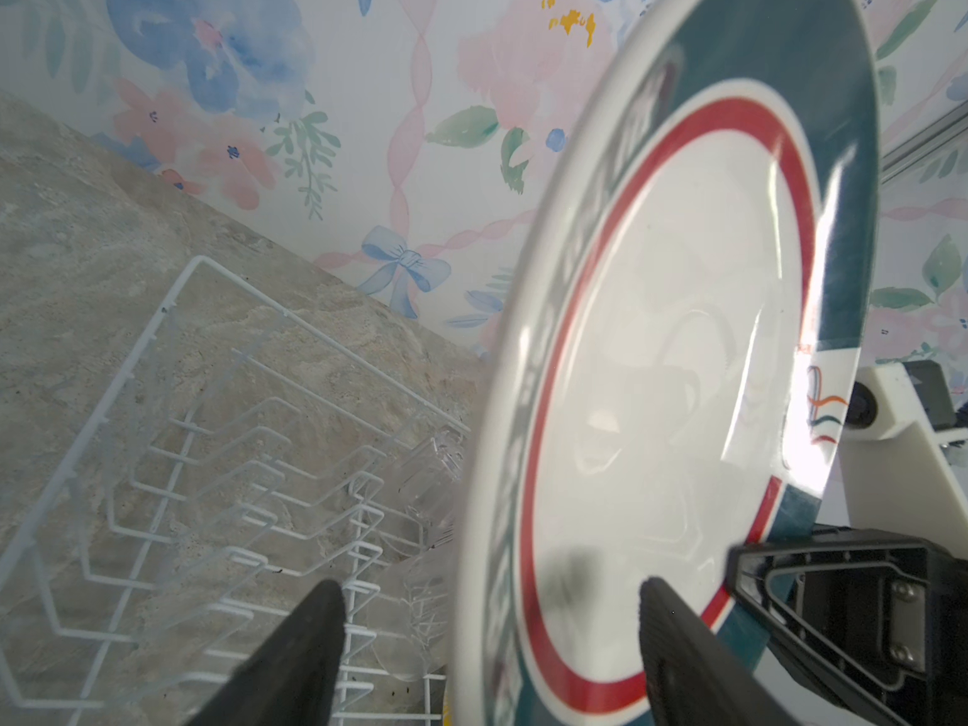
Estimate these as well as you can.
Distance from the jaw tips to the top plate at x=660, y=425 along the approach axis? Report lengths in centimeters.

around 3.8 centimeters

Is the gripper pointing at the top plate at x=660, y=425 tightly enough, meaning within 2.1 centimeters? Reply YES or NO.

NO

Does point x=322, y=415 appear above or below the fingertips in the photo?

above

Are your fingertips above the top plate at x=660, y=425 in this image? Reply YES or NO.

NO

